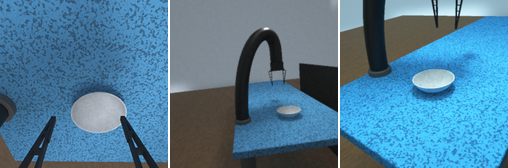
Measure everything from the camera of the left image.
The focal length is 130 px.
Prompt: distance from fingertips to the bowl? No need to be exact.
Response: 206 mm

